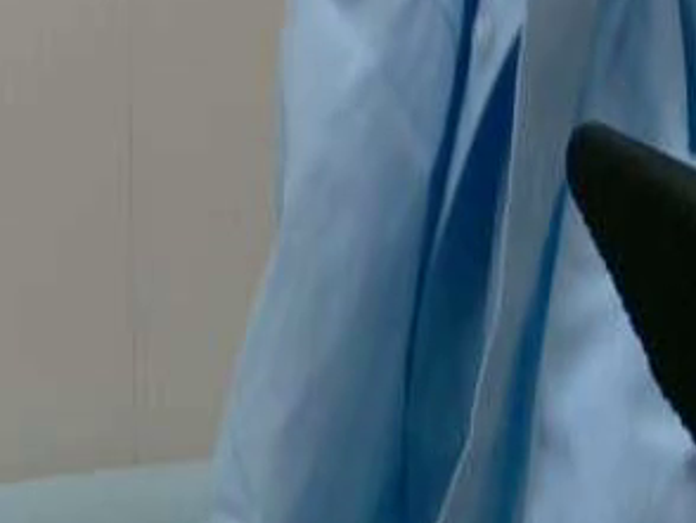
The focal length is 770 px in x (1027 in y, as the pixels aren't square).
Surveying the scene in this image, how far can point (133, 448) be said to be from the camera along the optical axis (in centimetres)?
69.8

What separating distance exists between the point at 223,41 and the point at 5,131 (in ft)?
0.716

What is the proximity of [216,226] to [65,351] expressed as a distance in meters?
0.166

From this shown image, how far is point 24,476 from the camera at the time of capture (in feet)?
2.152

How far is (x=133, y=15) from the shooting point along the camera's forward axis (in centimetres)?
69.6

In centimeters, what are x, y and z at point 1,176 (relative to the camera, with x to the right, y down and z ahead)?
(-31.1, -5.5, 64.7)

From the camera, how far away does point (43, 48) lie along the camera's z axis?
661 millimetres

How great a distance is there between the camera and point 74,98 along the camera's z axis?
2.209 ft

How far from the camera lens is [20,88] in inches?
25.70

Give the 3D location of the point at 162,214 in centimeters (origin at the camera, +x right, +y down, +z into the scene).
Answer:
(-17.5, -3.2, 70.8)

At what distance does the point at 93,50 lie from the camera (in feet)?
2.231

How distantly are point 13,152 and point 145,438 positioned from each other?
232mm

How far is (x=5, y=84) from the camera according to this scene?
64.8 cm

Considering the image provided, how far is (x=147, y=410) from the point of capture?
0.703 meters

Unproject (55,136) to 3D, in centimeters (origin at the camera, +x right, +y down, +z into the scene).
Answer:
(-26.7, -8.4, 66.7)
